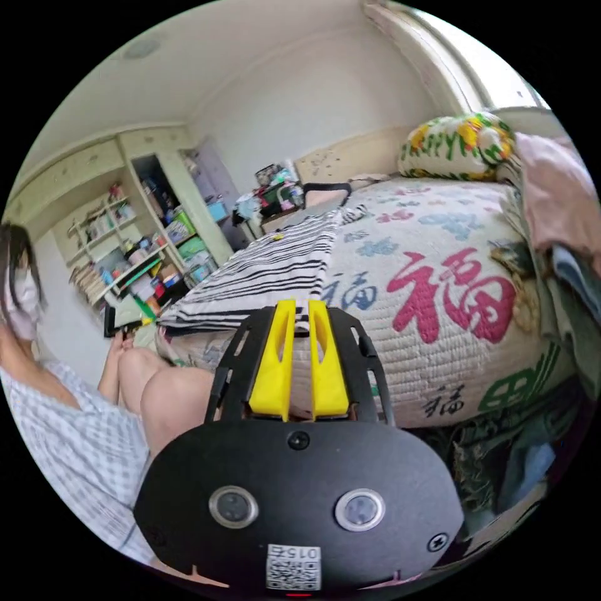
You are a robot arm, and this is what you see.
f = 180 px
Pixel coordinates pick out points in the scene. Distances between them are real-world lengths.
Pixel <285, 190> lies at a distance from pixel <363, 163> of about 1.13 metres.
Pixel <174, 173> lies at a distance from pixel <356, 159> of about 2.82 metres.
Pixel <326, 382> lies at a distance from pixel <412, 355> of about 0.19 metres.
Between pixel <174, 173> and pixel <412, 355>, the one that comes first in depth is pixel <412, 355>.
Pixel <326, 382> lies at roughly 0.07 metres from the camera.
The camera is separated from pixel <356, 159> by 1.82 metres.
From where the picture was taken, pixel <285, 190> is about 2.11 metres away.
